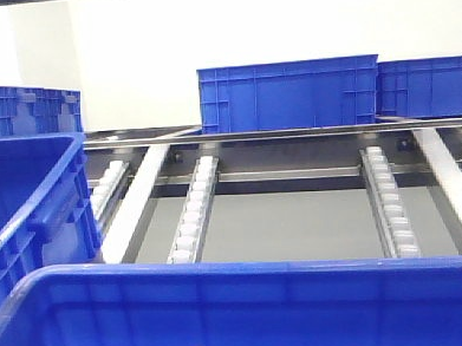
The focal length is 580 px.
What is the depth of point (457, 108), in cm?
158.1
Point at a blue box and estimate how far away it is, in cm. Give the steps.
Position in the image: (319, 92)
Edge pixels: (201, 102), (375, 88)
Span in the image = √((375 - 201)² + (102 - 88)²) = 175 px
Actual span ≈ 40.1 cm
Distance from the camera = focal length × actual span / span in the image = 580 × 40.1 / 175 = 132.9 cm
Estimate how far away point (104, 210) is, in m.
0.941
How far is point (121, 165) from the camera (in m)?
1.076
